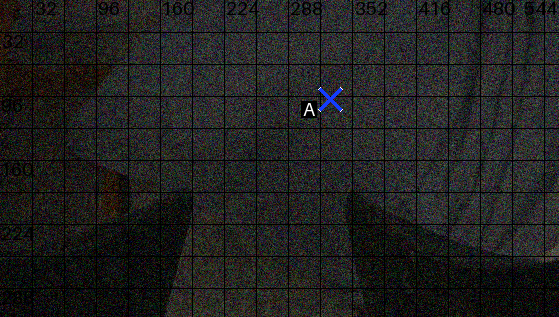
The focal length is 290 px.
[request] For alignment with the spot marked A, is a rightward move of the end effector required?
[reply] Yes
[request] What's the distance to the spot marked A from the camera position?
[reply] 19.5cm
